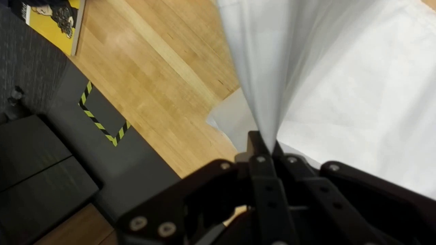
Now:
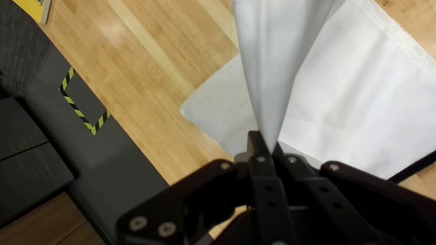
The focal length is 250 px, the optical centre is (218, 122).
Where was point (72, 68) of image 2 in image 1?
[90, 83]
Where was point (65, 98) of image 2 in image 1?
[85, 112]
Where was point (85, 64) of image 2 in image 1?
[117, 93]
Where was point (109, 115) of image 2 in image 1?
[129, 126]
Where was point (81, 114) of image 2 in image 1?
[102, 127]
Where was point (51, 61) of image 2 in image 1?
[69, 77]
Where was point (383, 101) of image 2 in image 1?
out of view
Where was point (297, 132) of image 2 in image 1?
[350, 155]
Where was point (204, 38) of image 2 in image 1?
hidden
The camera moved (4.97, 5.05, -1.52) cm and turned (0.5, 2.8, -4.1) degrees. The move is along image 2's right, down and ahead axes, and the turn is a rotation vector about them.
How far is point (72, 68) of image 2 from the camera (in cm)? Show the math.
In image 1: (90, 83)
Lens distortion: small
With the camera's turn undone = (90, 83) rotated by (-0.5, -2.8, 4.1) degrees = (78, 75)
Shift in y = 75 − 68 = 7 px, too small to triangulate
Estimated depth ≈ 195.6 cm
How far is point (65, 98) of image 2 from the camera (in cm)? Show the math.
In image 1: (85, 112)
Lens distortion: small
With the camera's turn undone = (85, 112) rotated by (-0.5, -2.8, 4.1) degrees = (70, 104)
Shift in y = 104 − 98 = 6 px, too small to triangulate
Estimated depth ≈ 209.0 cm
